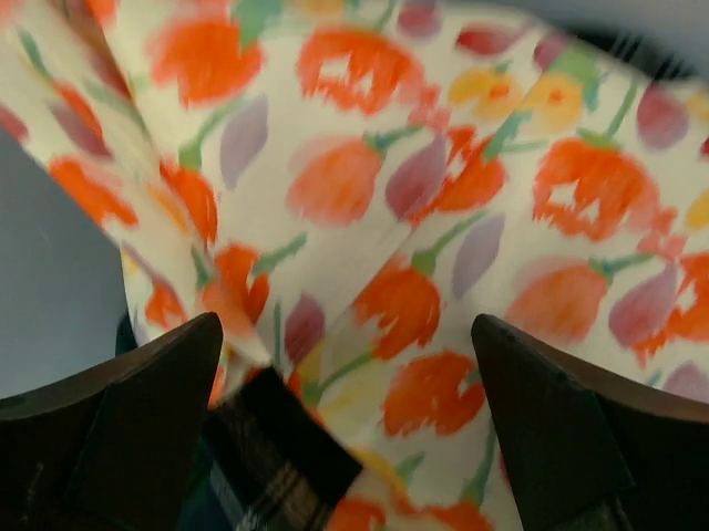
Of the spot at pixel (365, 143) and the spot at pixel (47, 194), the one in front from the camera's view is the spot at pixel (365, 143).
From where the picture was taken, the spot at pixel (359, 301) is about 14.4 cm away.
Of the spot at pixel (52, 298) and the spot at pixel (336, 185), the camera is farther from the spot at pixel (52, 298).
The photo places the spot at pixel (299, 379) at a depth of 14.7 cm.
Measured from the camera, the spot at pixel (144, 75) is 14.5 cm away.
